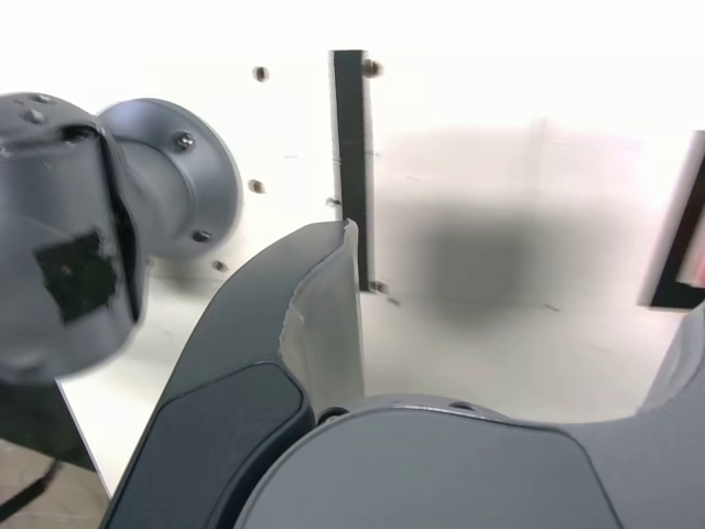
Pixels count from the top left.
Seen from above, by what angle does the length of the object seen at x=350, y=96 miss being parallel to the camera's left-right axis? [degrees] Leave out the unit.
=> 87
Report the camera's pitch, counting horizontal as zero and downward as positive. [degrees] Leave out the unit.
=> 60
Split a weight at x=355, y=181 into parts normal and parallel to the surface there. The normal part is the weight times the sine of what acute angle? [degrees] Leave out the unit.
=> 89
